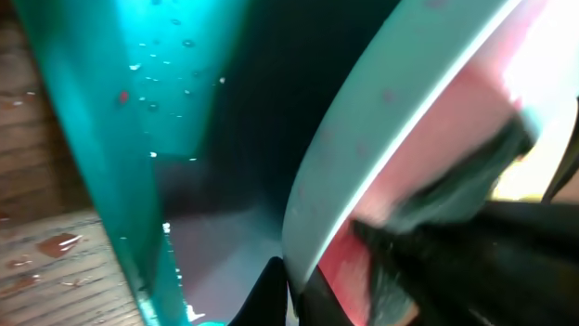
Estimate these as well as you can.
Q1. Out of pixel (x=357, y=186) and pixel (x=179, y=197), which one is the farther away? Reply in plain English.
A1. Pixel (x=179, y=197) is farther.

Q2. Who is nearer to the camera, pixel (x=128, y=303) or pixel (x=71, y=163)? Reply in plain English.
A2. Pixel (x=71, y=163), by the look of it.

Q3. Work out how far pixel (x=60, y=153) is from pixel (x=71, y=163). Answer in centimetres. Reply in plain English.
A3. Roughly 0.3 cm.

